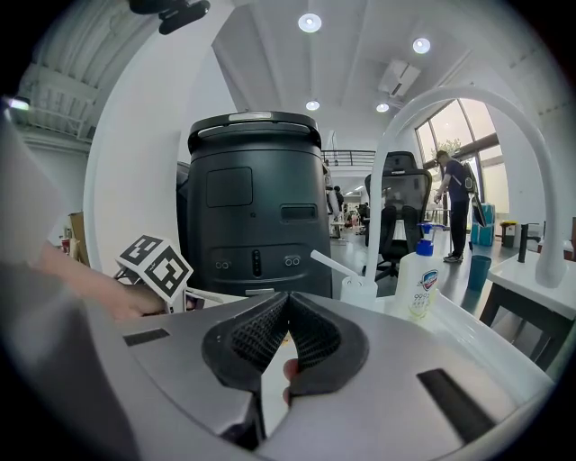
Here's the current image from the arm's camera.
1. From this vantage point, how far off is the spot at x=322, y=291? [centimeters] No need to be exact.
48 centimetres
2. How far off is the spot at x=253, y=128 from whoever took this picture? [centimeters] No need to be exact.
38 centimetres
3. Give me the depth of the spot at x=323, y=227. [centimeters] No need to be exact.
48 centimetres
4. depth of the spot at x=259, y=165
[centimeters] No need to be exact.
41 centimetres
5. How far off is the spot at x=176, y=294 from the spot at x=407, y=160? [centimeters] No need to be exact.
131 centimetres
